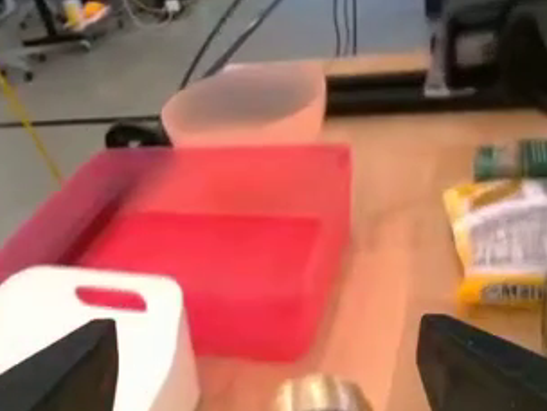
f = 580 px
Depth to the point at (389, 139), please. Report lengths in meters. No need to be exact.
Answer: I'd estimate 0.61 meters.
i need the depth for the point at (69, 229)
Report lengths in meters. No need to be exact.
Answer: Maybe 0.51 meters.
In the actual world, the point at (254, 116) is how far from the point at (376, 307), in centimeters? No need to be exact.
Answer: Around 30 centimeters.
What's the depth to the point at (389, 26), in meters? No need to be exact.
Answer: It's about 3.16 meters away.
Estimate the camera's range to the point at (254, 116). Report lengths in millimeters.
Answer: The camera is 642 millimeters from the point at (254, 116).
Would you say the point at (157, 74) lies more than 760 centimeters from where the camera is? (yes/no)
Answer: No.
